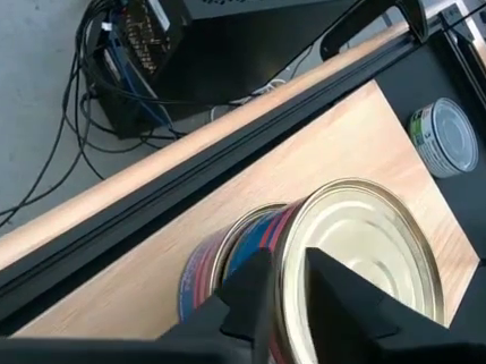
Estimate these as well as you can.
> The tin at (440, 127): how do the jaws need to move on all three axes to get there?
Right: 0.189 meters / up: 0.000 meters / forward: 0.300 meters.
